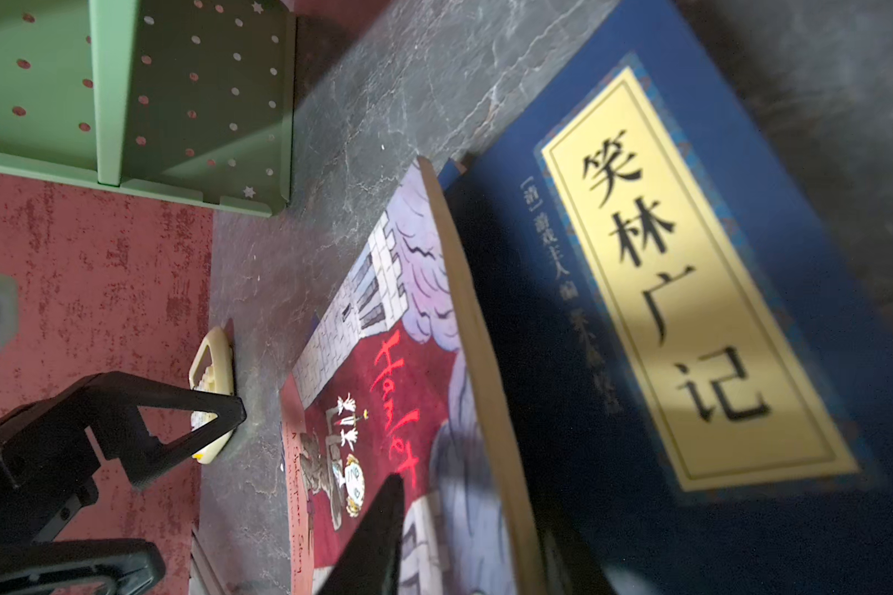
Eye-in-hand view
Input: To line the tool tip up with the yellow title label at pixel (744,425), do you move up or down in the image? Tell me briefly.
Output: Up in the wrist-cam view.
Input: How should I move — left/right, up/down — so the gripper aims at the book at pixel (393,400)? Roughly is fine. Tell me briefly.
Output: I'd say 0.02 metres left and 0.00 metres up.
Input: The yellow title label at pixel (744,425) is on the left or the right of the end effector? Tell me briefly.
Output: Right, judging by the image.
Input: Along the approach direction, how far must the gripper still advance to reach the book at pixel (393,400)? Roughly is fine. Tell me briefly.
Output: Roughly 0.03 metres.
